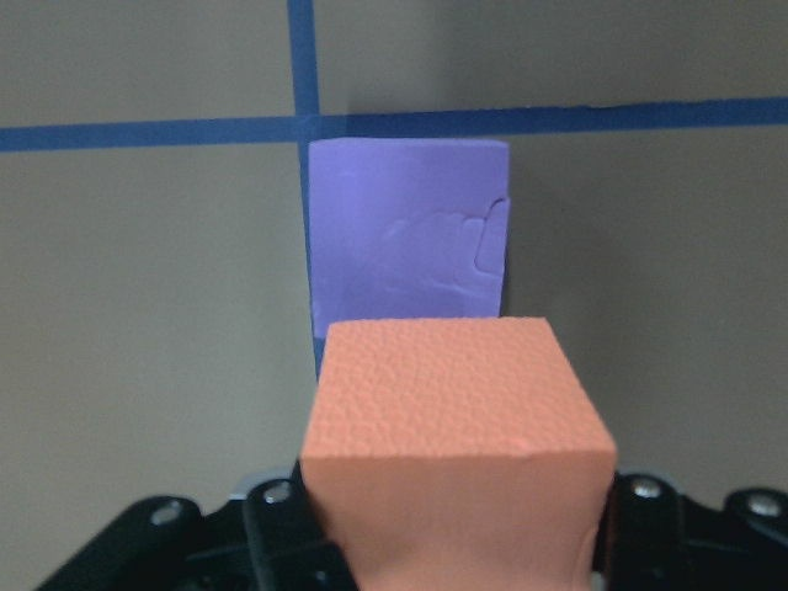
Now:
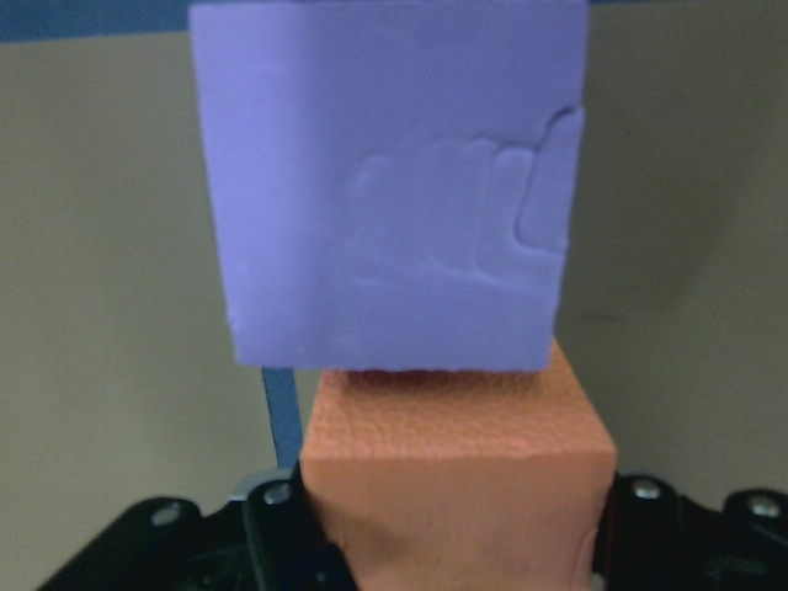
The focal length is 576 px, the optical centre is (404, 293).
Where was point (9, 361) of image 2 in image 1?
[141, 354]
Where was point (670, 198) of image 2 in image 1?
[595, 255]
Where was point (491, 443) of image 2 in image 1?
moved
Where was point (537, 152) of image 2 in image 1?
[485, 220]
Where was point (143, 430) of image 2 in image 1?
[228, 409]
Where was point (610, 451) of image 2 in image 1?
moved
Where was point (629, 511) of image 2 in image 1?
on the gripper
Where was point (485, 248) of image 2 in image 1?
[458, 272]
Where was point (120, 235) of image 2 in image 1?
[229, 269]
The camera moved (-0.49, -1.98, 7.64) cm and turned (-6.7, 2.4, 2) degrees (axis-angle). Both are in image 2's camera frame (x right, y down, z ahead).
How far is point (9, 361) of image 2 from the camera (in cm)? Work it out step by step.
Match in image 1: (141, 354)
Lens distortion: small
With the camera's turn undone = (141, 354) rotated by (6.7, -2.4, -2) degrees = (114, 297)
Shift in x = 114 − 9 = 105 px
Pixels from centre = 114 − 404 = -290 px
Depth = (focal length × move right − pixels from centre × move ahead) / shift = (576 × (-0.49) − (-290) × 7.64) / 105 = (-282.24 − (-2215.6)) / 105 = 1933.36 / 105 = 18.4 cm
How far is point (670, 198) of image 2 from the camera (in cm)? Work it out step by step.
Match in image 1: (595, 255)
Lens distortion: small
With the camera's turn undone = (595, 255) rotated by (6.7, -2.4, -2) degrees = (569, 181)
Shift in x = 569 − 670 = -101 px
Pixels from centre = 569 − 404 = 165 px
Depth = (focal length × move right − pixels from centre × move ahead) / shift = (576 × (-0.49) − 165 × 7.64) / (-101) = (-282.24 − 1260.6) / (-101) = -1542.84 / (-101) = 15.3 cm
